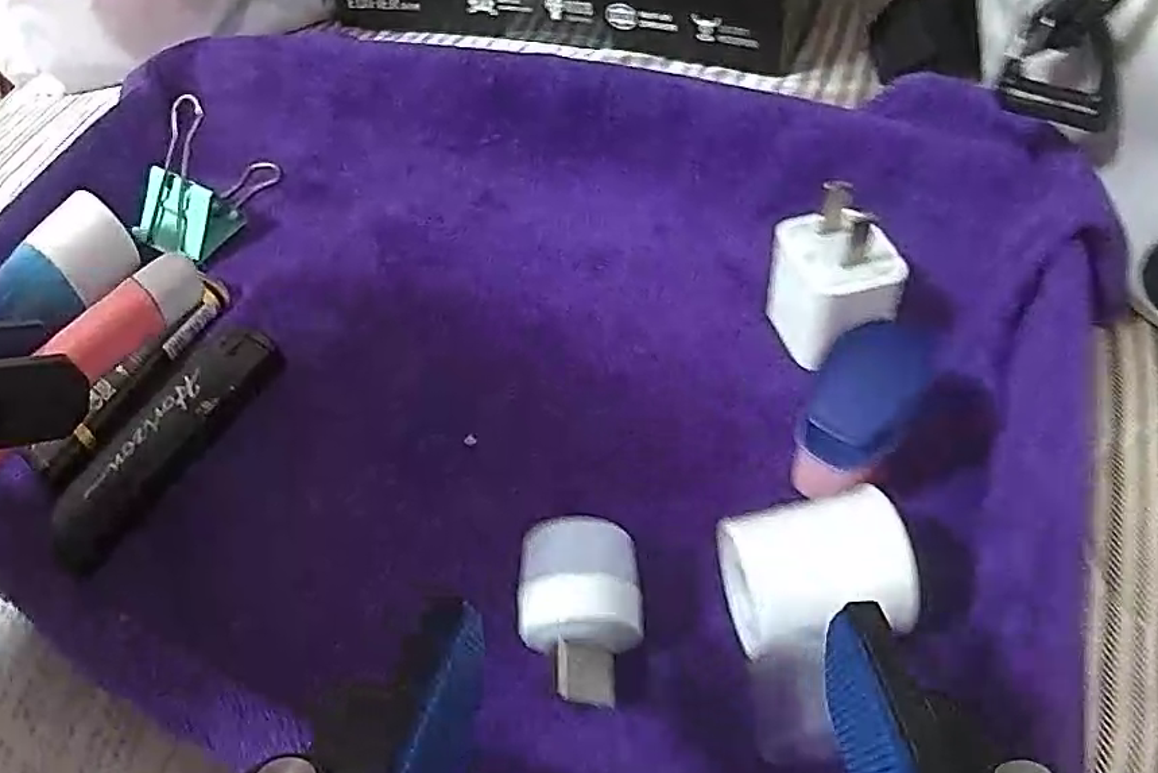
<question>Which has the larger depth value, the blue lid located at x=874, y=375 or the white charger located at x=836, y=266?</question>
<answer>The white charger</answer>
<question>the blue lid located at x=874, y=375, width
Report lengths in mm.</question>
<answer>21 mm</answer>
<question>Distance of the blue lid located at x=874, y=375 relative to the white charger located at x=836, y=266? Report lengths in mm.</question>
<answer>39 mm</answer>
